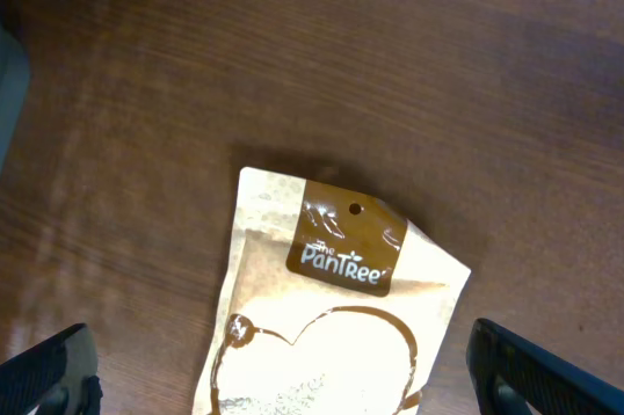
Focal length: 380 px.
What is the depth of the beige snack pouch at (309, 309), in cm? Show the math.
Real span ≈ 15.1 cm
Edges: (221, 292), (442, 337)
Span in the image = √((442 − 221)² + (337 − 292)²) = 226 px
Distance from the camera = focal length × real span ÷ span in the image = 380 × 15.1 ÷ 226 = 25.4 cm
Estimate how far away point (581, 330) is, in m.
0.266
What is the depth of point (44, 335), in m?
0.275
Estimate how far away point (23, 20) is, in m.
0.284
